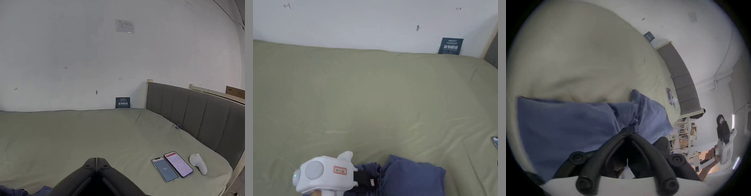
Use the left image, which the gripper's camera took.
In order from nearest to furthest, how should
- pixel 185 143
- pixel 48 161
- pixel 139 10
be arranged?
pixel 48 161, pixel 185 143, pixel 139 10

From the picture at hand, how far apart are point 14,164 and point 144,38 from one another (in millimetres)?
1633

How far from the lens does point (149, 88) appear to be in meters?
1.314

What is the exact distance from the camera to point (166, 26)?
54.56 inches

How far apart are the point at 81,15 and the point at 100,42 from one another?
0.404 m

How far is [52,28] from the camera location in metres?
0.958

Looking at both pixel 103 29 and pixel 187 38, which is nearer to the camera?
pixel 103 29

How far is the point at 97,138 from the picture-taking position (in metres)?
0.637

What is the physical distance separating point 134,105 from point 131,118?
0.445 meters

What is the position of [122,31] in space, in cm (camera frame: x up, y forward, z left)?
(77.4, 122.0, -3.3)

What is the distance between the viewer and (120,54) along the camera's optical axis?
49.73 inches

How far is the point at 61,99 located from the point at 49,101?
149 mm

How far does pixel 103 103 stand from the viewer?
4.269ft

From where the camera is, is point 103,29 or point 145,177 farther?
point 103,29

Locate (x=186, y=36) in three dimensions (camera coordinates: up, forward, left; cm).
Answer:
(95.7, 152.2, -104.6)

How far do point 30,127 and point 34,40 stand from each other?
95.4 centimetres

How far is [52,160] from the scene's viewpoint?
15.52 inches

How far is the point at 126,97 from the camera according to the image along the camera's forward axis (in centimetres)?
137.8

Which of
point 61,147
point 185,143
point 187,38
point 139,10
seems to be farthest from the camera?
point 187,38

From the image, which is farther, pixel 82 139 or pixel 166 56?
pixel 166 56

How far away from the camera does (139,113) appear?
111.6 centimetres

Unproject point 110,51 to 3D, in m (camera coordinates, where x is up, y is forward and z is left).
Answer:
(0.517, 1.221, 0.117)

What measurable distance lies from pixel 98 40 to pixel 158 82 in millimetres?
898
